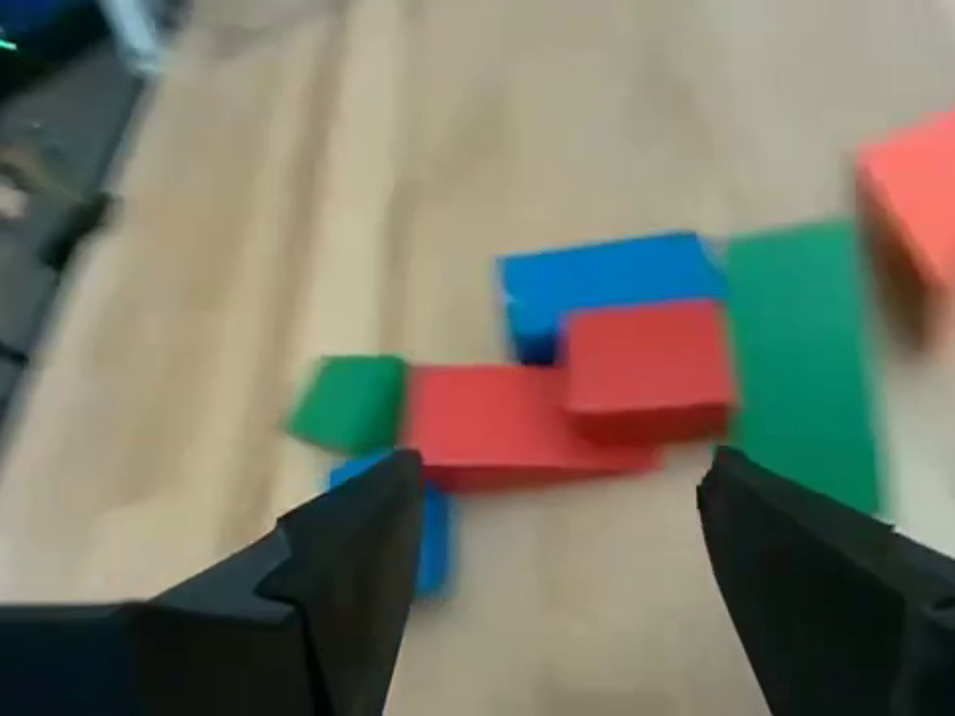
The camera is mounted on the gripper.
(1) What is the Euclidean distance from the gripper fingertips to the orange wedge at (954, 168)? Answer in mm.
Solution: 106
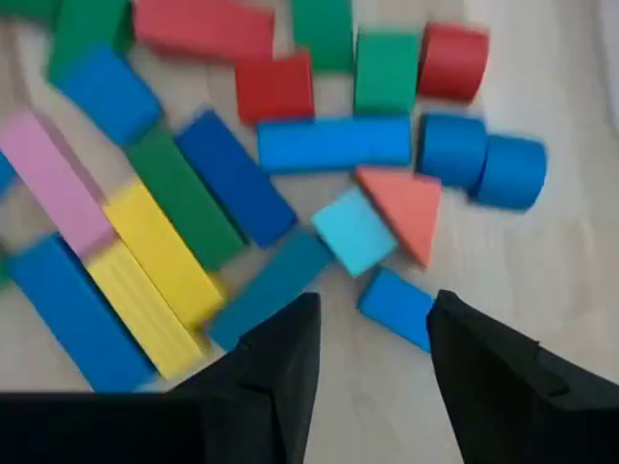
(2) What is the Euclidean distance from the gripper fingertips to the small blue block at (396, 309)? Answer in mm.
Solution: 103
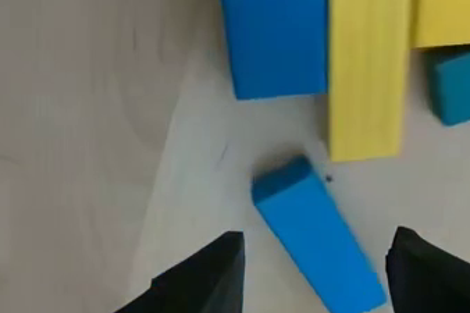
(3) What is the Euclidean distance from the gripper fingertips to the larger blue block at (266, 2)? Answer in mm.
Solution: 69
